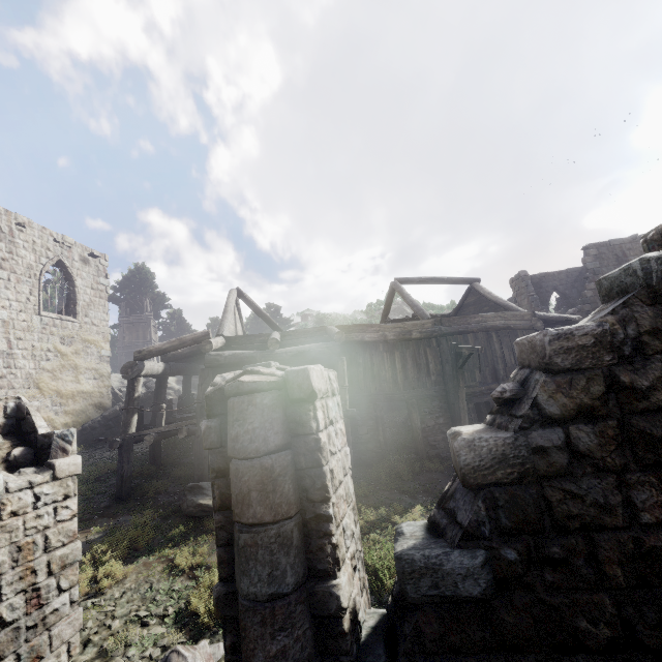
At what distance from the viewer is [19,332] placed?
14117 mm

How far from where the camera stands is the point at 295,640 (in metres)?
2.95

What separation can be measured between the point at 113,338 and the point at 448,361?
171ft

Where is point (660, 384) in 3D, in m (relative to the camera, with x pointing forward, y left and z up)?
(3.00, -2.98, -0.48)

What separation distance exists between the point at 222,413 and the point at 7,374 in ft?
50.5

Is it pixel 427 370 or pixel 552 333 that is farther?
pixel 427 370

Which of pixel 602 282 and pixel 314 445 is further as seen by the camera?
pixel 602 282

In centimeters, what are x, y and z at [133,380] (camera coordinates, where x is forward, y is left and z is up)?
(1073, 639, -159)

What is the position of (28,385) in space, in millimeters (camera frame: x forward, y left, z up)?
(14125, 12911, -2317)

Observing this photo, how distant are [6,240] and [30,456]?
14.0m

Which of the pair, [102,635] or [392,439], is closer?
[102,635]

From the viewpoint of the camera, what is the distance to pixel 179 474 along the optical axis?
11.8 meters

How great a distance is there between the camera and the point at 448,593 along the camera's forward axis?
10.2ft

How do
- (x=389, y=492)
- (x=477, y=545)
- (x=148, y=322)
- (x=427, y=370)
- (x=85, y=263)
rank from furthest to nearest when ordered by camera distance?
(x=148, y=322), (x=85, y=263), (x=427, y=370), (x=389, y=492), (x=477, y=545)

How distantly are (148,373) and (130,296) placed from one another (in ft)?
129

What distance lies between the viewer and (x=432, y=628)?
3.12m

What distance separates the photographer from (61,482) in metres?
5.28

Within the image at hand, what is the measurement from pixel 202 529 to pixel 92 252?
16778 mm

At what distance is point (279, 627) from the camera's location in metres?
2.94

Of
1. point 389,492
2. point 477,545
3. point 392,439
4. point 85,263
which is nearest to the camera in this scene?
point 477,545

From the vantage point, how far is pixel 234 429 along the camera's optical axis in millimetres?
3340

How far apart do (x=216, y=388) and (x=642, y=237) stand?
544 centimetres

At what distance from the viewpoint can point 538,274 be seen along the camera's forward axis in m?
25.8
